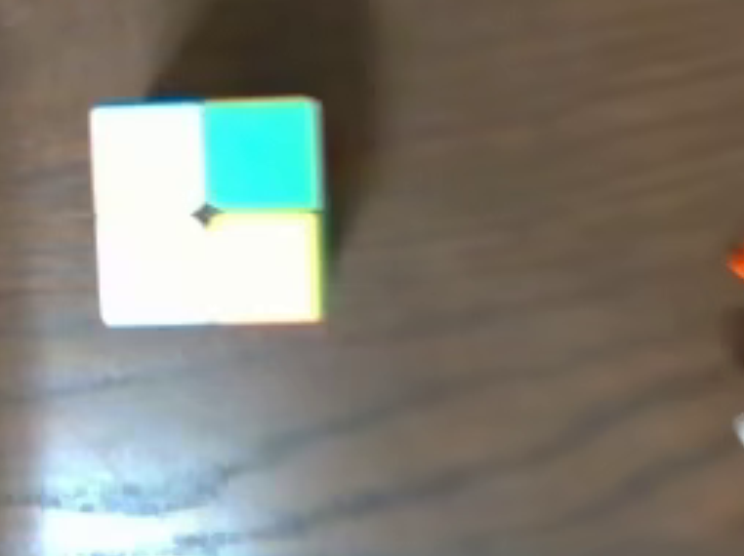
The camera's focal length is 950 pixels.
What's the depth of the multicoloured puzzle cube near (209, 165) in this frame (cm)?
21.2
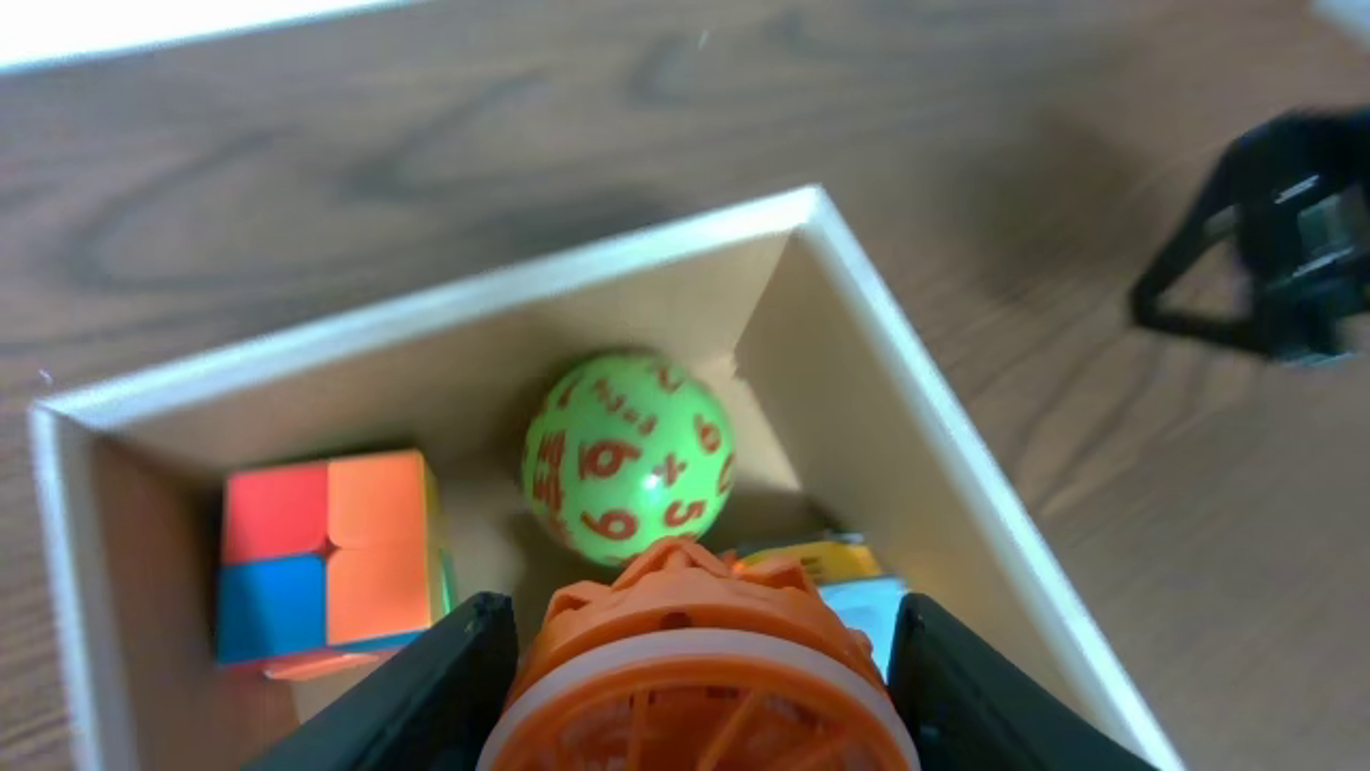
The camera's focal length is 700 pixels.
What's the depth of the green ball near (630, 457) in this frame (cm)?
19.0
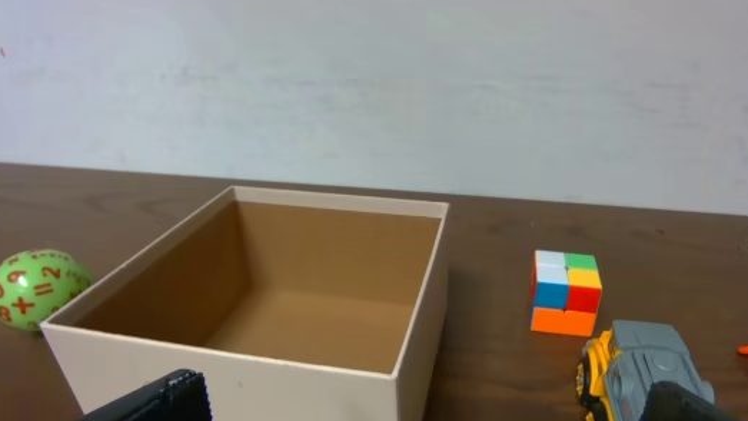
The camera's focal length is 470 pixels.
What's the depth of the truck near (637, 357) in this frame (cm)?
26.0
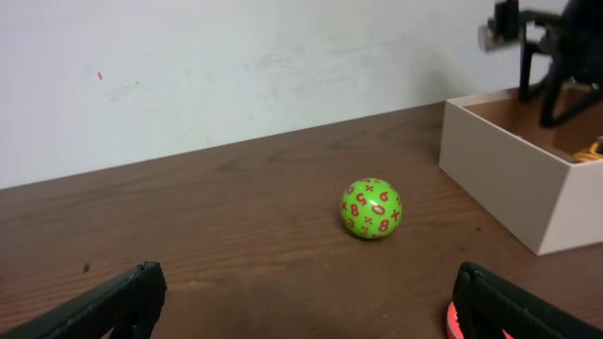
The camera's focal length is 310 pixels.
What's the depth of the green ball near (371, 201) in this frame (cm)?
30.9
